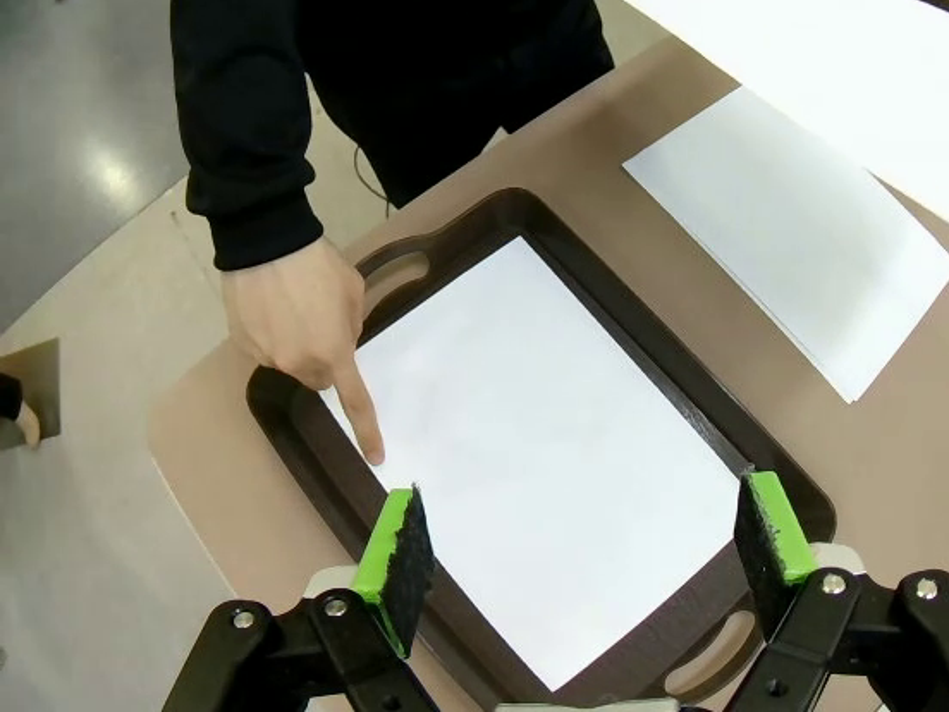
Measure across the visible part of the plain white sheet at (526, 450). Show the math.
True size ≈ 29.7 cm
Opposite edges: (409, 315), (659, 604)
Size in the image = √((659 - 409)² + (604 - 315)²) = 382 px
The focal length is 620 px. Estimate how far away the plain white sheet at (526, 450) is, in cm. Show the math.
Depth = focal length × true size / size in the image = 620 × 29.7 / 382 = 48.2 cm
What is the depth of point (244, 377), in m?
0.460
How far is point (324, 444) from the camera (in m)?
0.448
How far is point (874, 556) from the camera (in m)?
0.446
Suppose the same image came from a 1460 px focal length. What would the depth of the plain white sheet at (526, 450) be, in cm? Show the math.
Depth = focal length × true size / size in the image = 1460 × 29.7 / 382 = 113.5 cm
